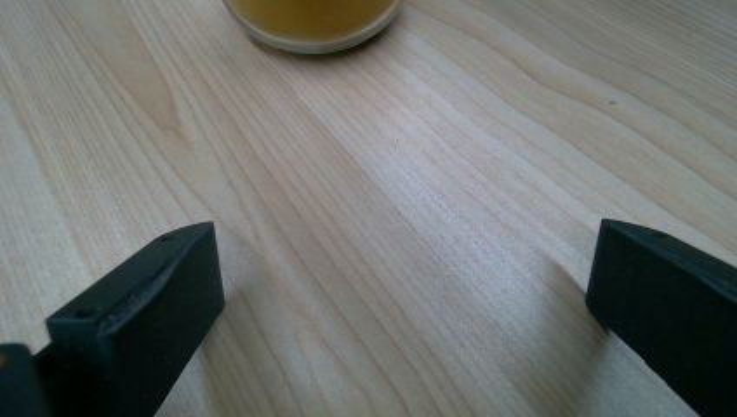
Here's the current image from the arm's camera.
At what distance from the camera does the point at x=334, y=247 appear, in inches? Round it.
1 inch
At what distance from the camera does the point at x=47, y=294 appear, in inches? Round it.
1 inch
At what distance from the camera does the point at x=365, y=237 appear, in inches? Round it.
1 inch
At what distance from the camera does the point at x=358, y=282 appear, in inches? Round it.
1 inch
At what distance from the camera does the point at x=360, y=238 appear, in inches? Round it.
1 inch
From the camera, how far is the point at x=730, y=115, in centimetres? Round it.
3 centimetres
